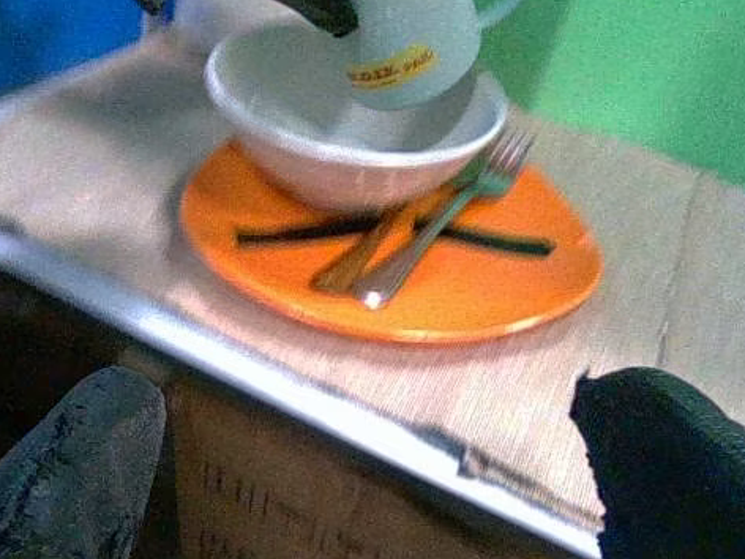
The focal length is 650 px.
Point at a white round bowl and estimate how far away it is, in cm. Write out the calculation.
Pixel: (335, 153)
Opposite edges: (206, 88), (469, 158)
Span in the image = sqrt((469 - 206)**2 + (158 - 88)**2) = 272 px
Actual span ~ 13.5 cm
Depth = focal length * actual span / span in the image = 650 * 13.5 / 272 = 32.3 cm
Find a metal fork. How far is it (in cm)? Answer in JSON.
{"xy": [374, 288], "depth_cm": 33.2}
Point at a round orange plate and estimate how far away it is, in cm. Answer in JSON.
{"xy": [469, 292], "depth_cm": 33.9}
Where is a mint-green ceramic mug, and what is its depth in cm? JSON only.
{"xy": [412, 45], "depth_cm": 29.7}
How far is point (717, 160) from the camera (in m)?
0.48
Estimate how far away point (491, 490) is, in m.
0.28
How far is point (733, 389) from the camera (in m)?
0.34
